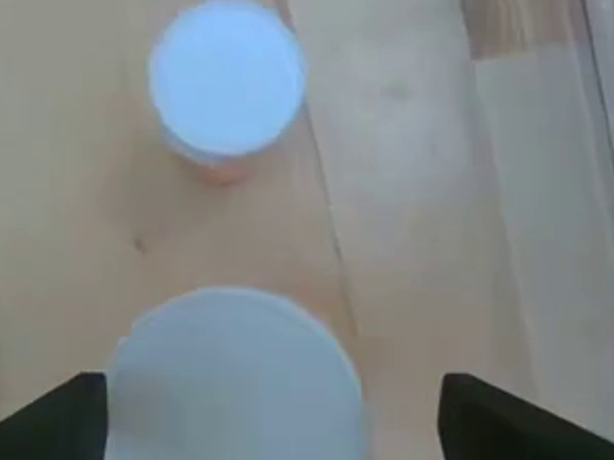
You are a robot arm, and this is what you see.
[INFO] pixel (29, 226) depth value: 16.8 cm
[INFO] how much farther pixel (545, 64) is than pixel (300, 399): 7.7 cm
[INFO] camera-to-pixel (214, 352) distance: 11.1 cm
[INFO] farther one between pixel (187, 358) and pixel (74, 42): Pixel (74, 42)
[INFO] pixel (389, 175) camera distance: 18.3 cm
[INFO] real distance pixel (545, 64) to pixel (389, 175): 5.0 cm
